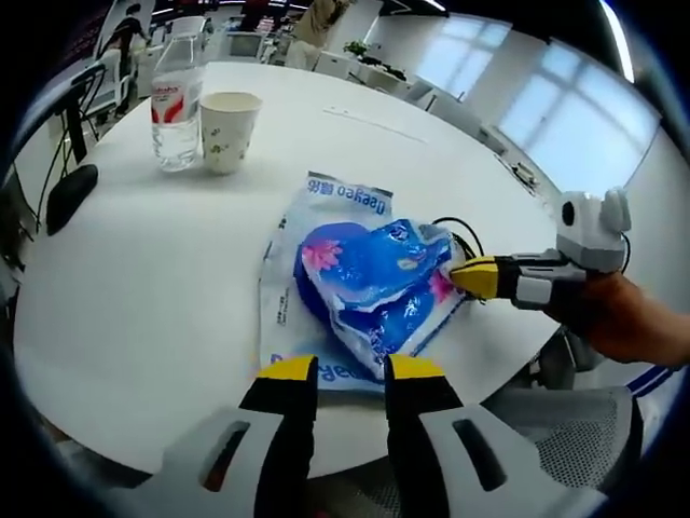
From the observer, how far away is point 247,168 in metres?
0.229

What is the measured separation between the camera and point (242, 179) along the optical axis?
0.710ft

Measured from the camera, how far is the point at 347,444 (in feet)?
0.373

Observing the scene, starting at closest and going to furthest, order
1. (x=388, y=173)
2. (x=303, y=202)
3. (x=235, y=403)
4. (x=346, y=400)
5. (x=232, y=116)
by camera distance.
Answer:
(x=235, y=403) → (x=346, y=400) → (x=232, y=116) → (x=303, y=202) → (x=388, y=173)

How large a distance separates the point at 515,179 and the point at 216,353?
146.2 cm

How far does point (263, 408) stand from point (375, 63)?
3856 millimetres

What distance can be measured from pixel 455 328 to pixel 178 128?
345 millimetres

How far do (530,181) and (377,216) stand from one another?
1.679 m

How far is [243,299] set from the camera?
0.149m

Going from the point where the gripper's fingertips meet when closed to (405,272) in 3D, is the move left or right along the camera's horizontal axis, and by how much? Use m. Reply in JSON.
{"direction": "right", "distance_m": 0.045}

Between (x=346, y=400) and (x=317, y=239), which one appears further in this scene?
(x=317, y=239)

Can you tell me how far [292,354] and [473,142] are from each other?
136.4cm

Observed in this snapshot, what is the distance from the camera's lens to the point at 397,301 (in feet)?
0.540

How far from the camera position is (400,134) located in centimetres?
50.9

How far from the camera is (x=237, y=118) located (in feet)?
0.525

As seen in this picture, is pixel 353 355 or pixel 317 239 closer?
pixel 353 355

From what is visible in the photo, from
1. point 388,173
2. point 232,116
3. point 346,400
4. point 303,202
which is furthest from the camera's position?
point 388,173

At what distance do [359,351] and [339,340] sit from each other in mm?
18

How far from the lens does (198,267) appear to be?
0.482 feet

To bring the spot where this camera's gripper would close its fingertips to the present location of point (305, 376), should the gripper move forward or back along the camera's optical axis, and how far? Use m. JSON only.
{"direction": "back", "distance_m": 0.039}

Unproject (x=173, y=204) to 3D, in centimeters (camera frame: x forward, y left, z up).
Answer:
(16.5, 17.2, 5.1)

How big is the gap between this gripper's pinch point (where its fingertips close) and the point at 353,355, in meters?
0.023

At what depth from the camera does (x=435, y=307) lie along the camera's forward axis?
18.4cm

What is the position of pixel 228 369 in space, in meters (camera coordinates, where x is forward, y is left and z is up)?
(0.117, 0.079, -0.071)

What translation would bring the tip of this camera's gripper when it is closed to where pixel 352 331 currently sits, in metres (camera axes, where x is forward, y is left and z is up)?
(0.015, -0.002, 0.004)

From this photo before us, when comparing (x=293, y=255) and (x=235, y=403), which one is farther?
(x=293, y=255)

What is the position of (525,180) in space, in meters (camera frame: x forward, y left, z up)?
(1.190, -1.217, 0.540)
